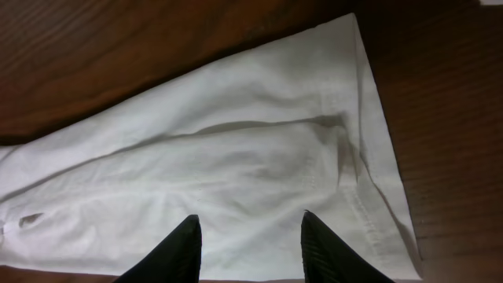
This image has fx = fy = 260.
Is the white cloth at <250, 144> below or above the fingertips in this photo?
above
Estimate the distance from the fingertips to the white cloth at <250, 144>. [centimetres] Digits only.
9.5
